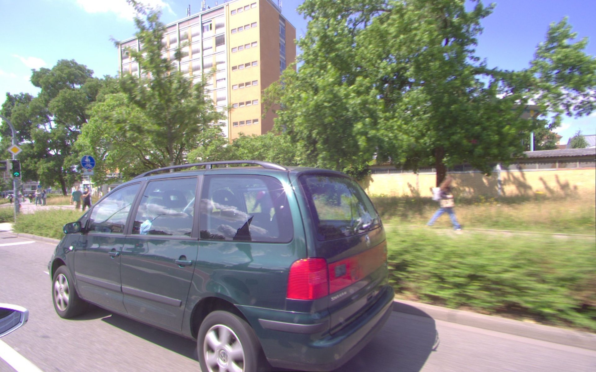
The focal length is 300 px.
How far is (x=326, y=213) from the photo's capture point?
75.1 inches

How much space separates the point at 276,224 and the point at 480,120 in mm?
11632

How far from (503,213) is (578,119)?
5271 mm

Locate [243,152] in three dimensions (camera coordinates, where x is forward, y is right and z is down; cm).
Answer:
(1929, -347, -240)

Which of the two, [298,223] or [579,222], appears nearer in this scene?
[298,223]

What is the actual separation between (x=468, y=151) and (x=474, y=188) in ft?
30.4

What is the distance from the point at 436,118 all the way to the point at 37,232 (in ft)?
50.6

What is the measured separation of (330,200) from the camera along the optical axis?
2.01m

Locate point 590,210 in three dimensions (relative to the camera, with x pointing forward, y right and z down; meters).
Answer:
(8.55, 8.21, 0.49)

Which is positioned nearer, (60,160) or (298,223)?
(298,223)

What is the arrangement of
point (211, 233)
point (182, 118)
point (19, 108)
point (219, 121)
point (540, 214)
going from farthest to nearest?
point (19, 108), point (540, 214), point (219, 121), point (182, 118), point (211, 233)

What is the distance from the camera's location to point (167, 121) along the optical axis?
7.83 meters

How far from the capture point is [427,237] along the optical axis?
14.6ft

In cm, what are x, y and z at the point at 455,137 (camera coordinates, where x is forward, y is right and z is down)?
(1160, 598, -197)

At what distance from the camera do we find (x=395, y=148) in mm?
11883

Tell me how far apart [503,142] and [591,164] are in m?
12.3

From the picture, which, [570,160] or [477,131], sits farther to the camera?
[570,160]

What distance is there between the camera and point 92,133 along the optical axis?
57.4 ft

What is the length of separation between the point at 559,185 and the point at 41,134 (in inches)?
2193

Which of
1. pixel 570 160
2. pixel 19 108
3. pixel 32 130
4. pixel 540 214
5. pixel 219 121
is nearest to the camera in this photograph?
pixel 219 121

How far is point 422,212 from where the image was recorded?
11534 millimetres

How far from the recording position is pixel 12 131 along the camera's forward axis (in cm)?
4472

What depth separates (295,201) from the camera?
10.6 ft
